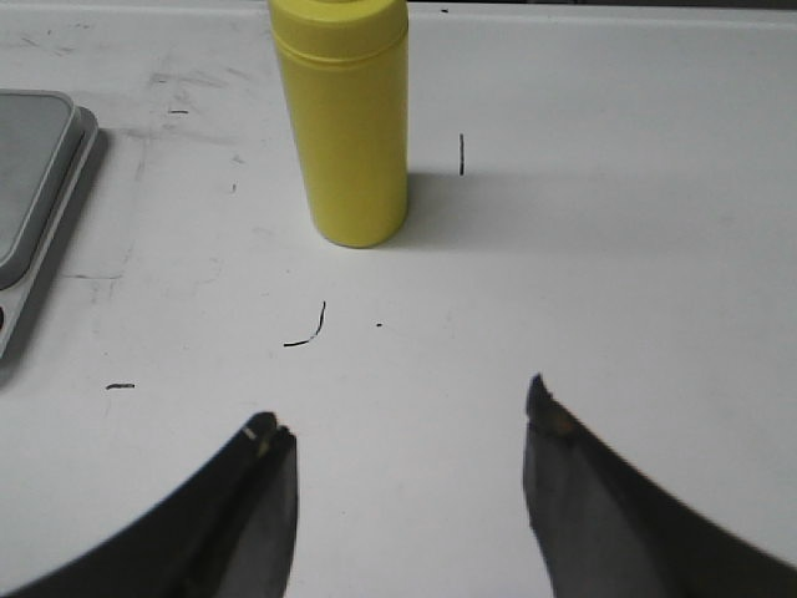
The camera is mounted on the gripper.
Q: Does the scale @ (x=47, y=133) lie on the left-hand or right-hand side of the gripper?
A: left
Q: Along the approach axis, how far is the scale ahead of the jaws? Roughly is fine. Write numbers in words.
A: thirty centimetres
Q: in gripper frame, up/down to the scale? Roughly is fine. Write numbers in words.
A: up two centimetres
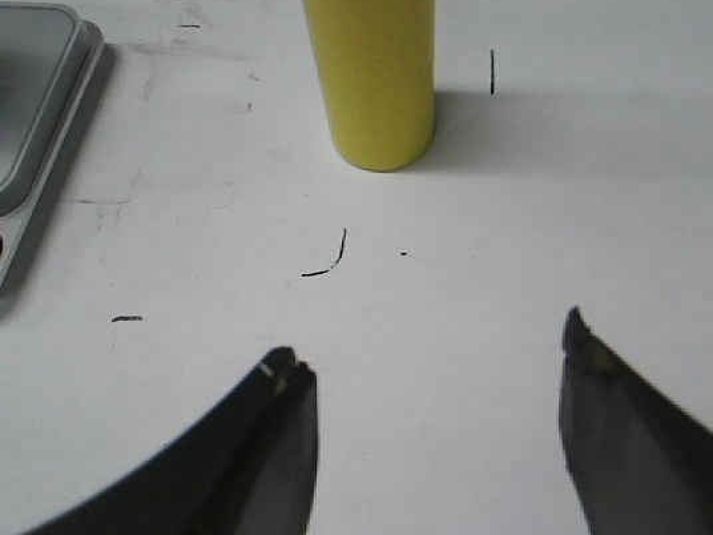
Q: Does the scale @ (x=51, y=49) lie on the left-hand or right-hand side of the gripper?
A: left
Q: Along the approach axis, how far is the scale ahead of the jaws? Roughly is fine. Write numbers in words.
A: thirty centimetres
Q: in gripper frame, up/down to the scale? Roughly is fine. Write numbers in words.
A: up two centimetres
